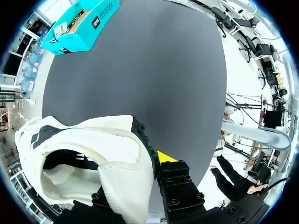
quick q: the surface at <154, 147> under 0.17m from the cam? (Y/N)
N
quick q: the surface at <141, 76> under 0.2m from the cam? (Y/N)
N
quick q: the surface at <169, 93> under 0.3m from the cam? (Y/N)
N
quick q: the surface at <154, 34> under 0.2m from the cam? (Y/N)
N
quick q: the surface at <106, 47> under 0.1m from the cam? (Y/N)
N
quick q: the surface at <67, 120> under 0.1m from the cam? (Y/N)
N
